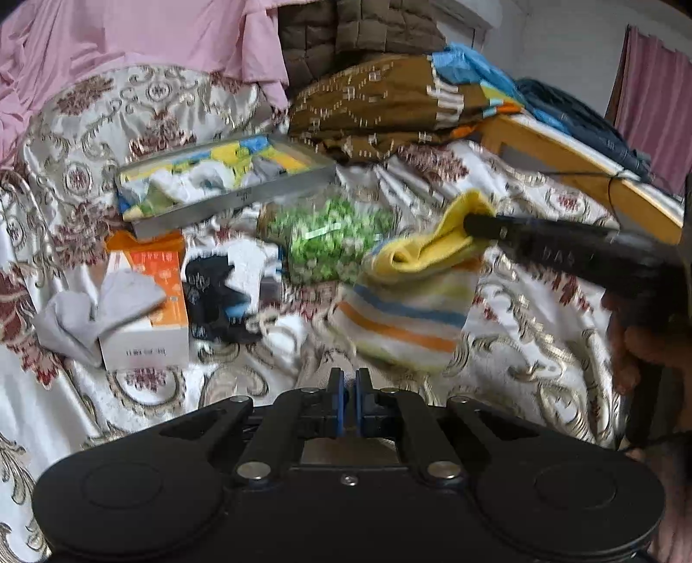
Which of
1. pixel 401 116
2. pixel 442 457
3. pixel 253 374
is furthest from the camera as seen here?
pixel 401 116

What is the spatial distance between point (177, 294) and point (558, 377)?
1.225ft

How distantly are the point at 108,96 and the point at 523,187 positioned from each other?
2.795 feet

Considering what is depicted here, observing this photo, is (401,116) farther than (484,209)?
Yes

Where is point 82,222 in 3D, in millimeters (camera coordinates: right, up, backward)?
(-390, 93, -357)

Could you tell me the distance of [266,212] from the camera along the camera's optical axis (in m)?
0.385

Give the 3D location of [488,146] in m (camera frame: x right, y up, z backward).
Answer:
(0.301, 0.289, -0.600)

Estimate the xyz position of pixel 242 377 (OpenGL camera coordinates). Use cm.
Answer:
(-7.8, -7.1, -22.8)

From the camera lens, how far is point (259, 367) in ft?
0.798

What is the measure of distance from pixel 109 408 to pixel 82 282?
0.185 m

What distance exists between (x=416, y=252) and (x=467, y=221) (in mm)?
43

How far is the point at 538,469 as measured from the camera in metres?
0.051

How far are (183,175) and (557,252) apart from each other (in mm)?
491

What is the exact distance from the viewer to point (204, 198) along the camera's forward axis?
40.8 cm

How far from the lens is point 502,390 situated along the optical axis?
10.04 inches

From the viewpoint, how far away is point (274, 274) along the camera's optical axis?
33.1cm

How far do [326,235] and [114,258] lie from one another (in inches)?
9.12

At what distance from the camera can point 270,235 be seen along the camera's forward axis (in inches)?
14.82

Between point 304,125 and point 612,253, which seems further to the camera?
point 304,125

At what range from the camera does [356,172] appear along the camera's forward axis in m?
0.575

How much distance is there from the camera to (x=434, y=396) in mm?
247

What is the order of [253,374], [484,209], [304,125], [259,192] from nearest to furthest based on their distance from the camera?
[484,209] → [253,374] → [259,192] → [304,125]

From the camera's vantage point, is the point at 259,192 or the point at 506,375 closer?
the point at 506,375
